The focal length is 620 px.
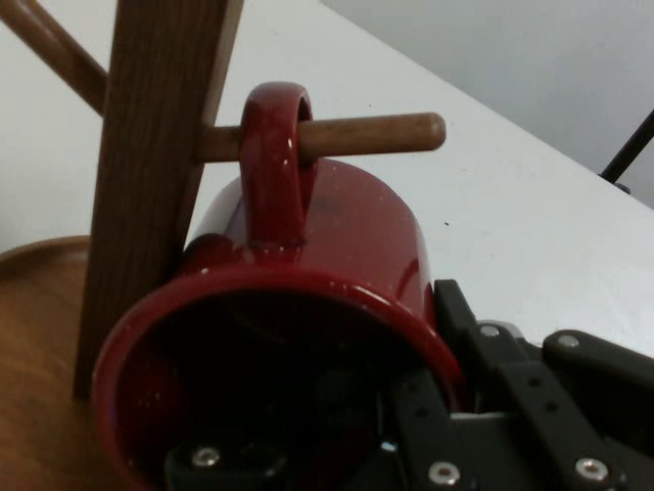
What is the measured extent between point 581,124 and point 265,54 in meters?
0.566

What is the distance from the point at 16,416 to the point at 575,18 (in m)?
0.834

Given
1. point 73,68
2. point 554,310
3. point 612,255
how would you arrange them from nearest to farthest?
point 73,68 < point 554,310 < point 612,255

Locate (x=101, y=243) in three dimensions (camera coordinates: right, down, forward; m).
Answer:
(-0.061, 0.000, 0.168)

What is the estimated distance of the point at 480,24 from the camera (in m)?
0.872

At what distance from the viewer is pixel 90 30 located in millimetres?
449

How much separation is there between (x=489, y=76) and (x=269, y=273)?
0.858m

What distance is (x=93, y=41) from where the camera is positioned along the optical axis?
44.1 cm

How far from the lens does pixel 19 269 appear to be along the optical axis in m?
0.265

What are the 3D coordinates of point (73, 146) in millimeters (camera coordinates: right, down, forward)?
(-145, -56, 355)

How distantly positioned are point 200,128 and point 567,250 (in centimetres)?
38.8

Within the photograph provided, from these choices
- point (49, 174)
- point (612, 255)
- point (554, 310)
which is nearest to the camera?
point (49, 174)

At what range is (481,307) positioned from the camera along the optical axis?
0.389 metres

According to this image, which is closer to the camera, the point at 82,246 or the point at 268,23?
the point at 82,246

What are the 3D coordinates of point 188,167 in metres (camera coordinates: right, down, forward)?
(-0.034, -0.019, 0.153)

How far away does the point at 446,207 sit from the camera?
1.495ft

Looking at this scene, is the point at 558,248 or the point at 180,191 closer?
the point at 180,191

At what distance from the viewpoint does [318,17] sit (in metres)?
0.614

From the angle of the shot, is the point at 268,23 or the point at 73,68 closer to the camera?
the point at 73,68

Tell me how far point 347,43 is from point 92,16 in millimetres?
236

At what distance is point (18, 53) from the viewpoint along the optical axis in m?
0.398

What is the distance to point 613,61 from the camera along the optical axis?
2.763 feet

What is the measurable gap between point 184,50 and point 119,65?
0.051 ft
